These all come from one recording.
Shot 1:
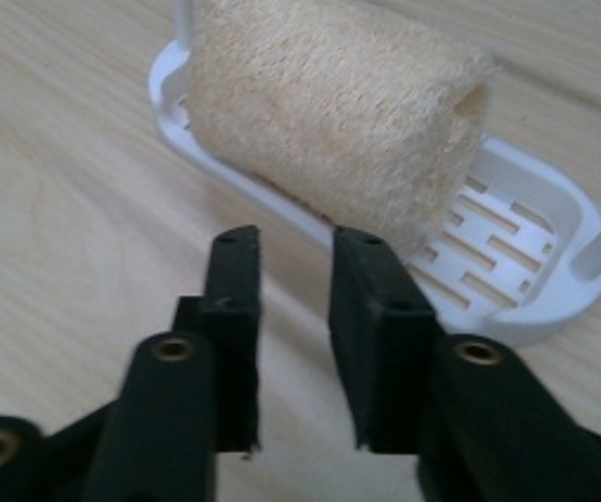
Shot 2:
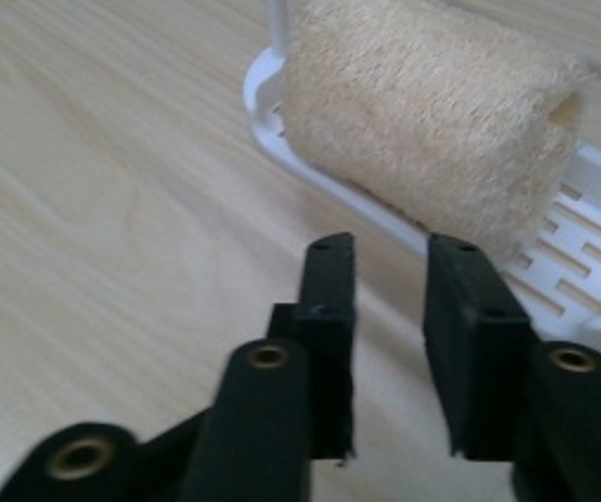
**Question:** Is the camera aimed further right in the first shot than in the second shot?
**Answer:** yes

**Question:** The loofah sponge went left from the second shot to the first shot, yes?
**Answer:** yes

